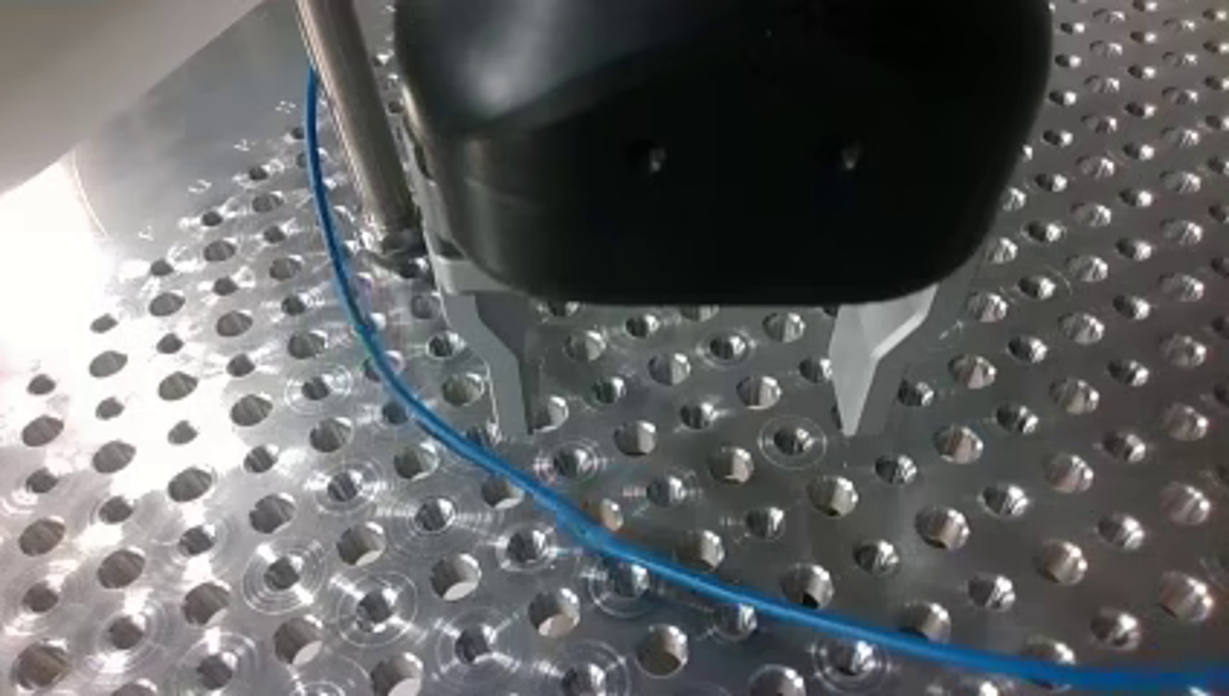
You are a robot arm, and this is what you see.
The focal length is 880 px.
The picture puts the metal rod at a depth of 0.179 m.
